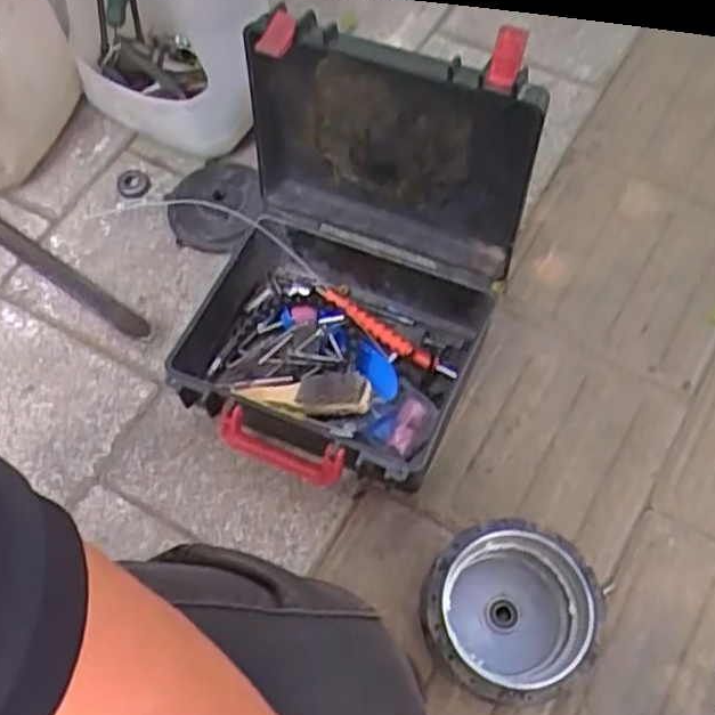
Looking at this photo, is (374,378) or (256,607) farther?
(374,378)

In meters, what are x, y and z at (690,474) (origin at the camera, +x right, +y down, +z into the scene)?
(0.331, 0.117, 0.824)

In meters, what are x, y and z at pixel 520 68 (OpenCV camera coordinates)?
(0.127, -0.225, 0.653)

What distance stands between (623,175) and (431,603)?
57.2 cm

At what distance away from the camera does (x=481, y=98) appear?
692 mm

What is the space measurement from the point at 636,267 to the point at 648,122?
206mm

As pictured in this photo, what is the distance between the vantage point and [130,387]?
0.902 meters

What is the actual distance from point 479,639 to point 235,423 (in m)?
0.306

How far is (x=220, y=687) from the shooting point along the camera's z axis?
240 millimetres

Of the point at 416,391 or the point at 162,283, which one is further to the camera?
the point at 162,283

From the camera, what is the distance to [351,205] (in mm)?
861

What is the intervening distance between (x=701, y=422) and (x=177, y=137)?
2.340 ft

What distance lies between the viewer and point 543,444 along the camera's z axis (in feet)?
2.766

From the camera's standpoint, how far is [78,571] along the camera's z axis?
8.95 inches

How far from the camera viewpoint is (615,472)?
2.715 feet

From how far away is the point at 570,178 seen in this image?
99.7 cm

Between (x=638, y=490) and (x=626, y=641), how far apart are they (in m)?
0.147

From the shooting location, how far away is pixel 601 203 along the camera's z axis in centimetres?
97.6

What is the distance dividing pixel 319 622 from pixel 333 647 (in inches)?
0.42

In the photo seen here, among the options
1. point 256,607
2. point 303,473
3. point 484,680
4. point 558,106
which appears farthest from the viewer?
point 558,106

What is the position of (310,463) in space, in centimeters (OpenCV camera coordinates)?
(-4.6, 10.3, 80.4)

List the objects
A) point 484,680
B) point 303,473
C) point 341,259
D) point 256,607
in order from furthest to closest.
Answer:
point 341,259 > point 303,473 > point 484,680 > point 256,607

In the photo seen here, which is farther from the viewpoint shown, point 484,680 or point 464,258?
point 464,258
